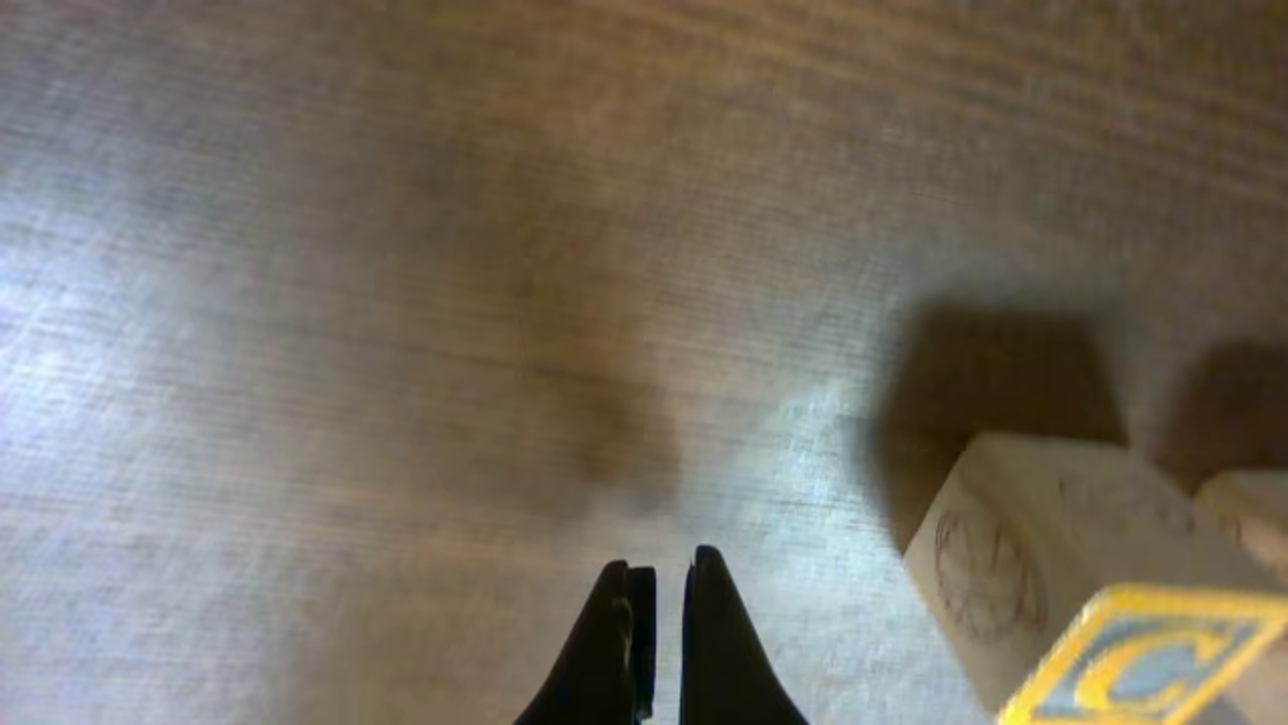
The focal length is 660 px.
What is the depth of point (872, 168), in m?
0.078
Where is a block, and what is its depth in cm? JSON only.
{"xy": [1107, 611], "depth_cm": 7.7}
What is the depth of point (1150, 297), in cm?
9.1
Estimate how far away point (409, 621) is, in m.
0.112
